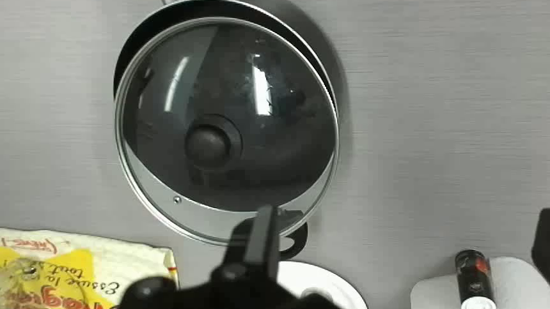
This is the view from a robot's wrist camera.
Operator: Which of the spot at (408, 293) and the spot at (374, 34) is the camera farther from? Format: JSON
Robot: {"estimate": "spot at (408, 293)"}
Operator: Could you estimate how much farther the spot at (462, 250) is from the camera than the spot at (264, 250)? Give it in millimeters. Format: JSON
Robot: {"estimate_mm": 504}
Operator: What is the distance between the camera and the spot at (91, 230)? Give it in millimeters. Format: JSON
Robot: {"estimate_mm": 785}
Operator: i need the depth for the spot at (402, 288)
Give it in millimeters. Format: JSON
Robot: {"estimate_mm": 690}
Operator: Tell me if the spot at (29, 131) is nearer to the camera than 1200 mm. Format: JSON
Robot: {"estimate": true}
